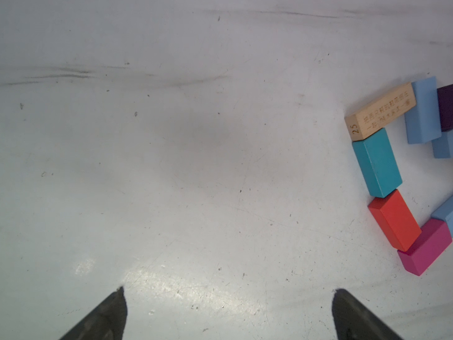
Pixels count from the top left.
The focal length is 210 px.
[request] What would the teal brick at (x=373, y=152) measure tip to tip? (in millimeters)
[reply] 59 mm
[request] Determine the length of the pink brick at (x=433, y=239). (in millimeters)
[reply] 64 mm
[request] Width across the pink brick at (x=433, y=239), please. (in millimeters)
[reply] 31 mm
